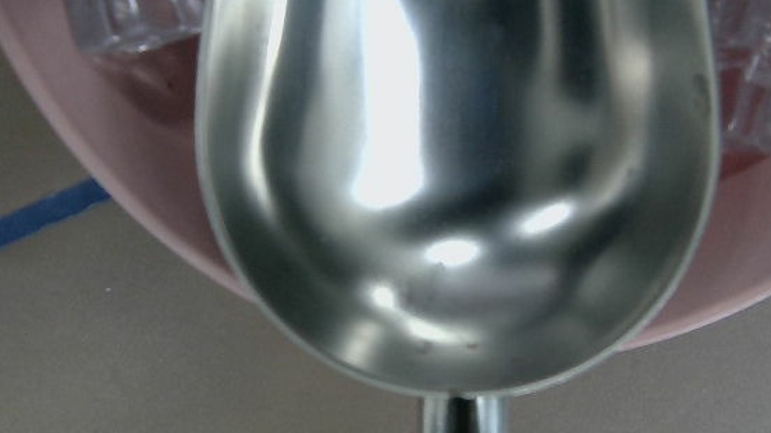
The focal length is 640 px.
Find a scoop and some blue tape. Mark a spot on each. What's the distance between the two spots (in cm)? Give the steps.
Scoop: pixel (455, 121), depth ≈ 12.7 cm
Blue tape: pixel (57, 208), depth ≈ 23.1 cm
Difference across the image ≈ 13.5 cm
Depth difference = 23.1 − 12.7 = 10.4 cm
Straight-line distance = √(difference across the image² + depth difference²) = √(13.5² + 10.4²) = 17.0 cm
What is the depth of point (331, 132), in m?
0.125
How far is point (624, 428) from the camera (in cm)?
26.0
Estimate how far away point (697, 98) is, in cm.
12.5
